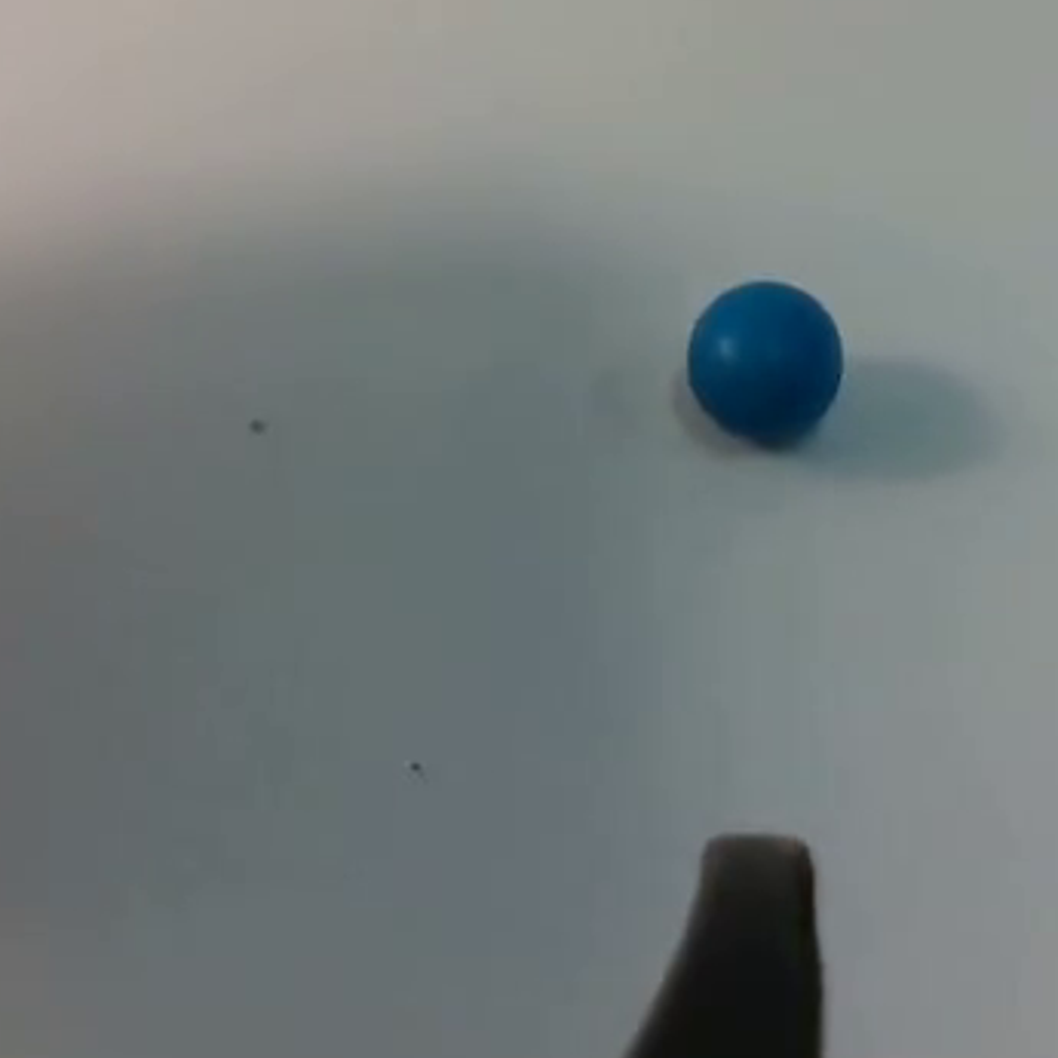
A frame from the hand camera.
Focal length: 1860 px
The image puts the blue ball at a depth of 500 millimetres.
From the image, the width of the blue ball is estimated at 43 millimetres.
